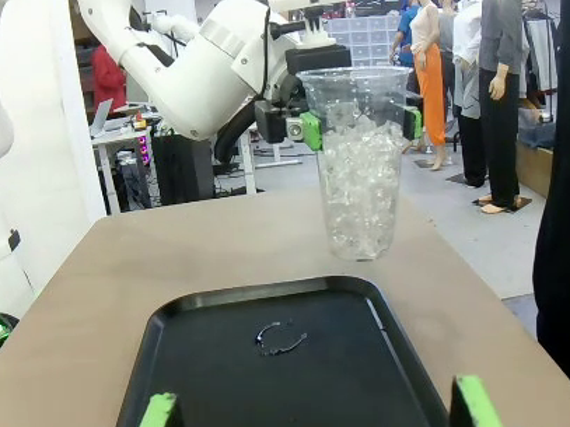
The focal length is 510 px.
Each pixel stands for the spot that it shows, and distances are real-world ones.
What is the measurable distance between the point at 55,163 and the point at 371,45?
459.3 cm

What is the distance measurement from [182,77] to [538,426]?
0.50 m

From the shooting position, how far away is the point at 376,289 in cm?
53.0

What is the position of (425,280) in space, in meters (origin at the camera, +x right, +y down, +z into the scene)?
(0.161, 0.076, 0.566)

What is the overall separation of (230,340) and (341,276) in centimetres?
14.8

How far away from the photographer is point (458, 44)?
141.40 inches

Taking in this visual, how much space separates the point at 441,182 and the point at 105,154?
99.20 inches

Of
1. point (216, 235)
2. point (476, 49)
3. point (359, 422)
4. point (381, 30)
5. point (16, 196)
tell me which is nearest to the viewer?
point (359, 422)

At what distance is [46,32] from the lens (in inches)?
65.32

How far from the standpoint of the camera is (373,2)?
17.858 ft

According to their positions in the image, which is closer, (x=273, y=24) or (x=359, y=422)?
(x=359, y=422)

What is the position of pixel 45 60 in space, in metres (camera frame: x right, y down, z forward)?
(-0.878, -0.574, 1.692)

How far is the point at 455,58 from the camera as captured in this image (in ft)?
11.80

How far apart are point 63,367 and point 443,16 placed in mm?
4366

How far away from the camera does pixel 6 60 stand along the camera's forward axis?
165.9cm

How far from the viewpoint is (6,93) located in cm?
169.8

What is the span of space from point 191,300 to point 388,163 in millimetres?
296

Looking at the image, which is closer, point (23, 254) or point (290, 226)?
point (290, 226)

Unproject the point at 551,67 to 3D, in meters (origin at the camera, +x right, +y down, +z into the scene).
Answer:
(2.408, -1.336, 4.081)

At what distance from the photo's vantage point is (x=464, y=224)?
10.120 feet

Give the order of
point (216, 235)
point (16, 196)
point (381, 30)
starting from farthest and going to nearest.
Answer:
point (381, 30), point (16, 196), point (216, 235)

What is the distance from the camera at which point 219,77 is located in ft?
1.83

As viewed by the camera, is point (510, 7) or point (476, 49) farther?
point (476, 49)
